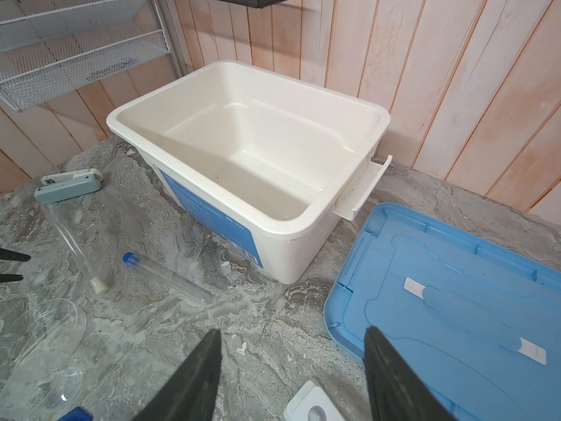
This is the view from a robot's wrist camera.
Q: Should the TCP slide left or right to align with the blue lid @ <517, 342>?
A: right
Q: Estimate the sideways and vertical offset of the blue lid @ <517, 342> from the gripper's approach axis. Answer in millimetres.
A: 281 mm to the right, then 184 mm down
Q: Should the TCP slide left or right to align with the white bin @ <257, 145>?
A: left
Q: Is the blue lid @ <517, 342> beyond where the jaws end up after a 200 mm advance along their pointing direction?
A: no
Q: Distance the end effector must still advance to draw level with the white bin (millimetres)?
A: about 439 mm
